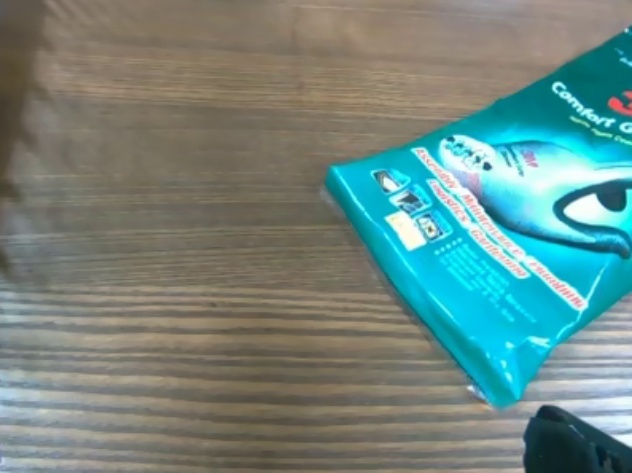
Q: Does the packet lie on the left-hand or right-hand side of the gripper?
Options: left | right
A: right
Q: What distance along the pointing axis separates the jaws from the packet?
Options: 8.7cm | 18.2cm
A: 18.2cm
